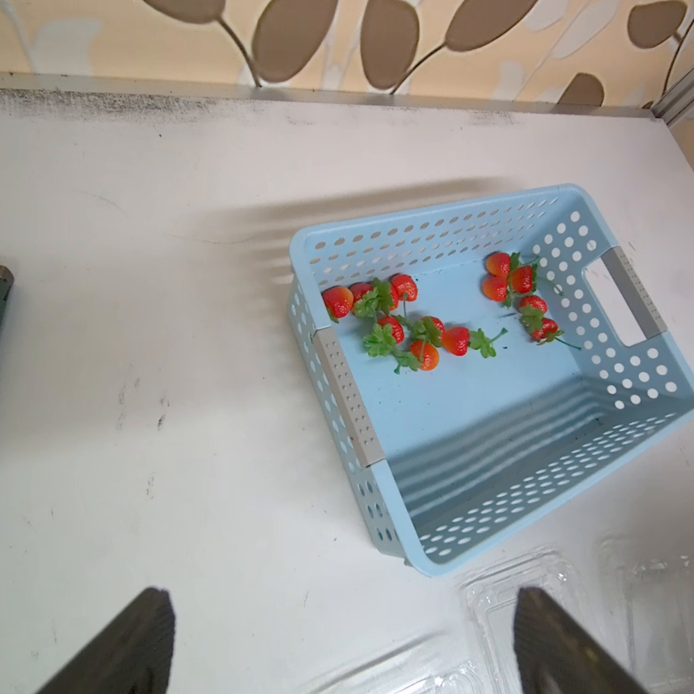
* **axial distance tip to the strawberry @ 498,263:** 35 centimetres.
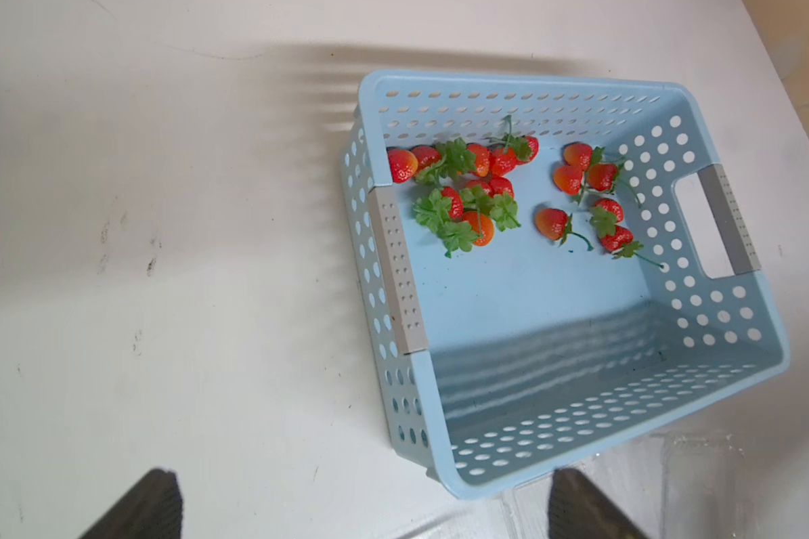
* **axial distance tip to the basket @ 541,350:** 20 centimetres.
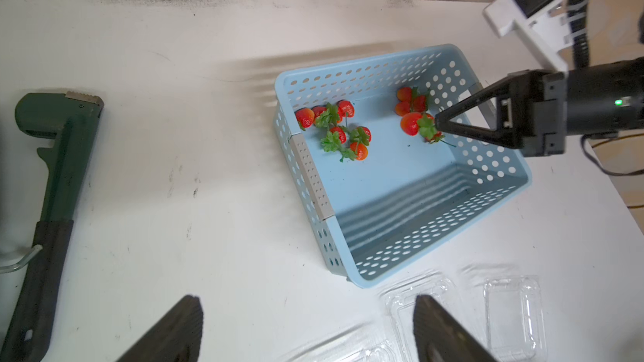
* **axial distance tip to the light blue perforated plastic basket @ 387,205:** 22 centimetres.
